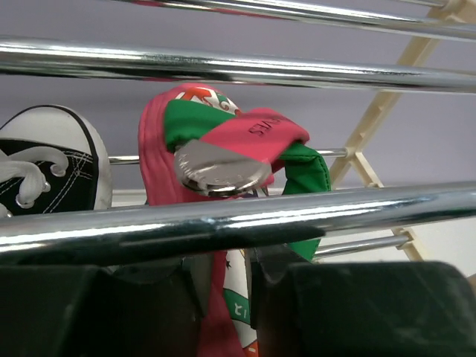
Suppose you skip the sneaker @ 55,169 except when it is farther from the camera than the chrome rod @ 116,236. Do you skip the sneaker @ 55,169? no
A helper must lay a rope straight from the camera to one object. Which requires the longest rope, the chrome rod @ 116,236 or the sneaker @ 55,169? the sneaker
Would shoving the chrome rod @ 116,236 leftward bring it closer to the middle of the picture? no
To separate the sneaker @ 55,169 from the gripper, is it good advice to move the sneaker @ 55,169 toward the camera image's left? yes
If the image were mirrored left to right before planning, on which side, left or right, would the chrome rod @ 116,236 appear? right
